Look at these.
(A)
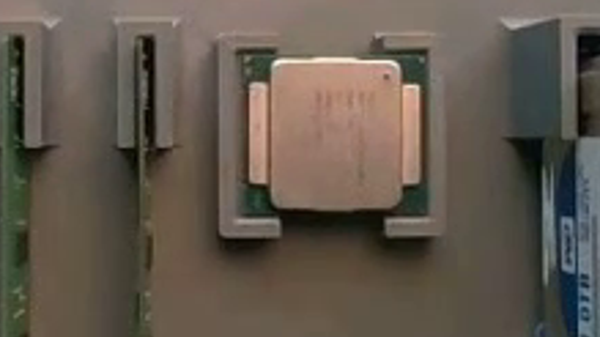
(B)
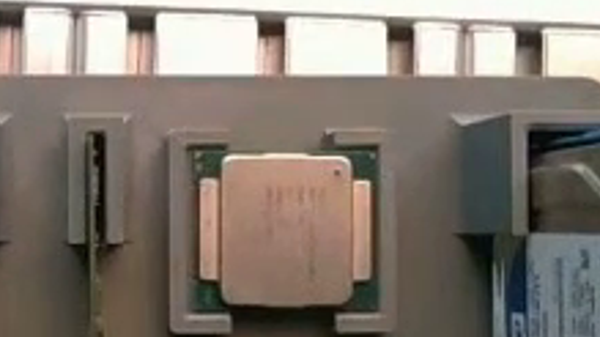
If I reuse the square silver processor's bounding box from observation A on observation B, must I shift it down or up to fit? down
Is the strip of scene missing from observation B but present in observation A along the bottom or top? bottom
